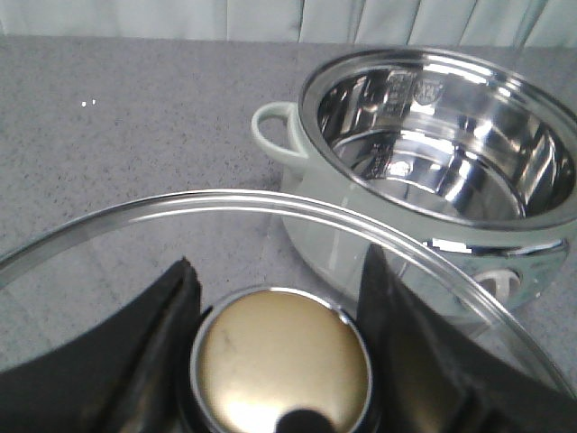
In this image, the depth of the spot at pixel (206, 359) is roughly 9 cm.
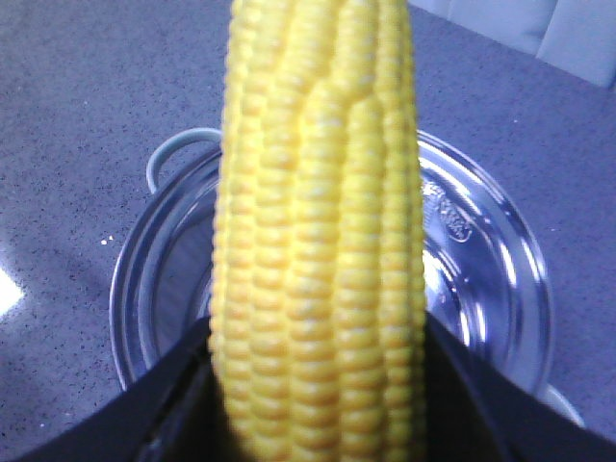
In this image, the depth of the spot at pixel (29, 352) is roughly 39 cm.
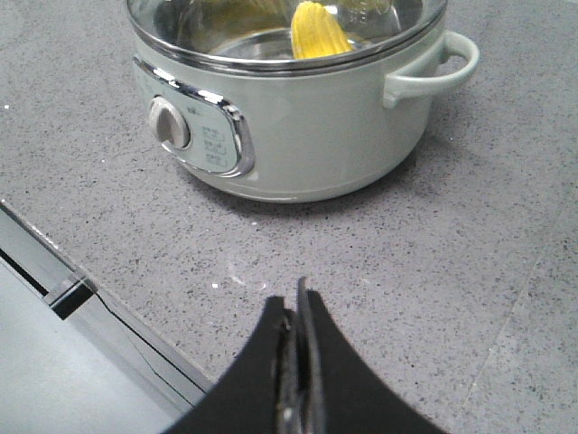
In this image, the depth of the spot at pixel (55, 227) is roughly 37 cm.
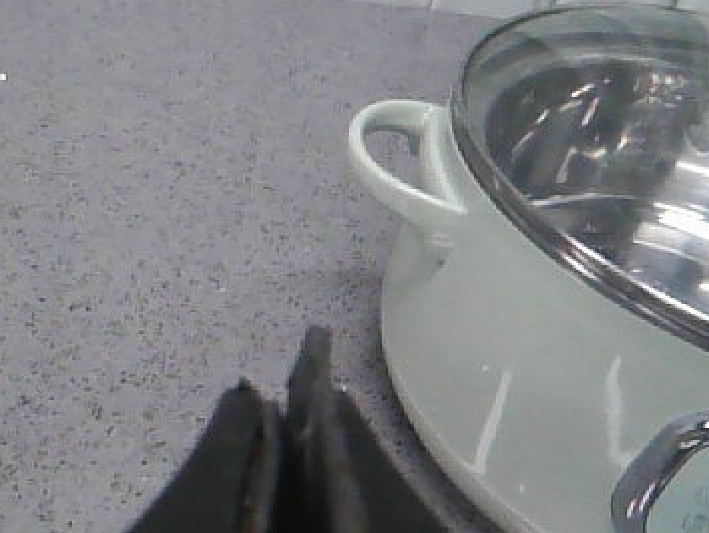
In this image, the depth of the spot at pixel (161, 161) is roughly 54 cm.
